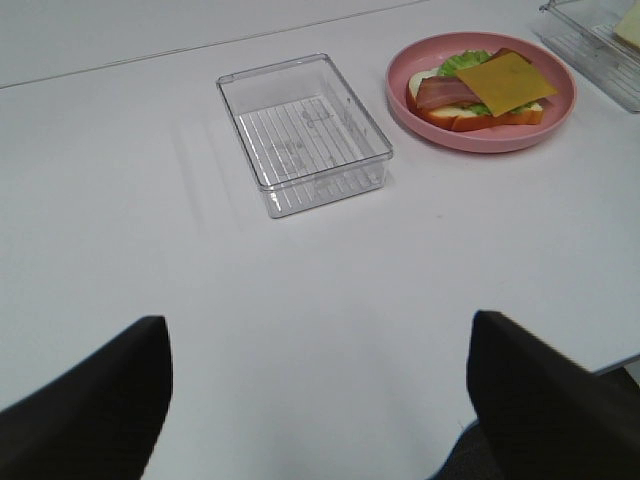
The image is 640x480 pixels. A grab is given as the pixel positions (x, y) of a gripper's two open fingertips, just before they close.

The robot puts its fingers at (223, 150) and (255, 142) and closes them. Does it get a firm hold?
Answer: Yes

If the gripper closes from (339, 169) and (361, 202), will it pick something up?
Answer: Yes

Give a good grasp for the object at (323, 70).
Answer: [[219, 160], [266, 150]]

